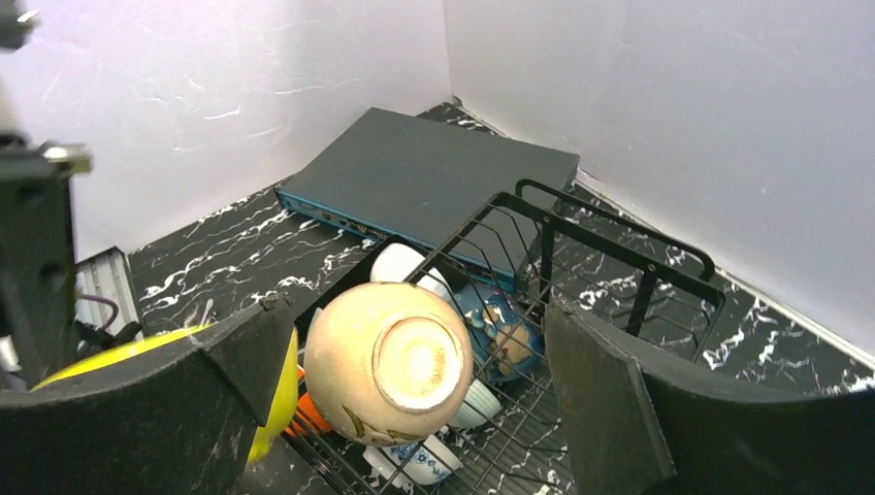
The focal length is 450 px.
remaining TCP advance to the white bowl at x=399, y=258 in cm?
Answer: 26.3
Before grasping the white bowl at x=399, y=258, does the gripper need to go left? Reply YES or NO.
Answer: YES.
